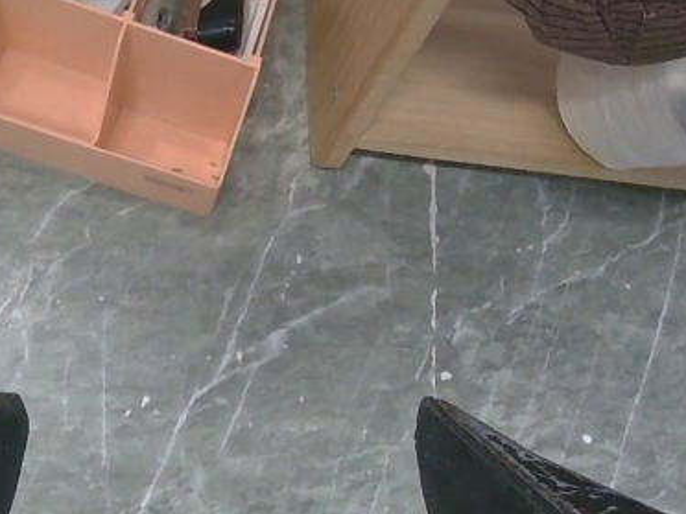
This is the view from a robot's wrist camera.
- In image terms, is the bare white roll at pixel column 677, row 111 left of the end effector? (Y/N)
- N
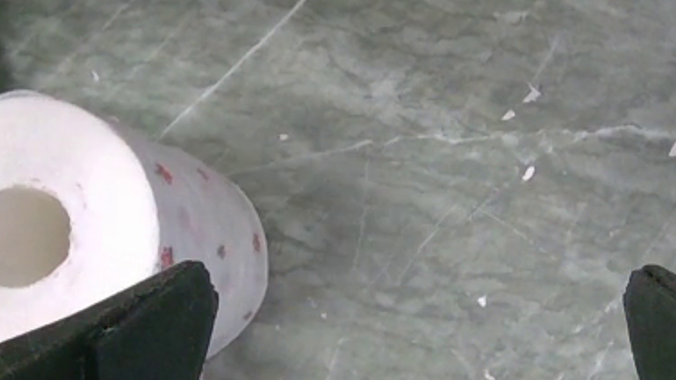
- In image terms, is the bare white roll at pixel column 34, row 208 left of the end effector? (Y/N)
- Y
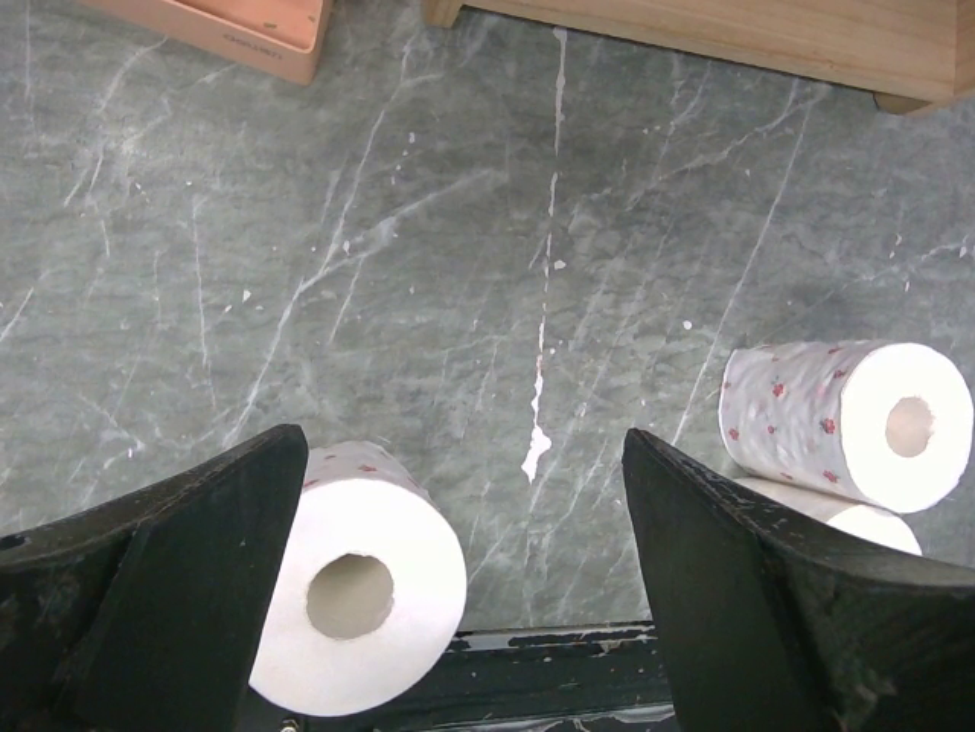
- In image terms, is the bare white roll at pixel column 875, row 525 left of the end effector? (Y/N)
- N
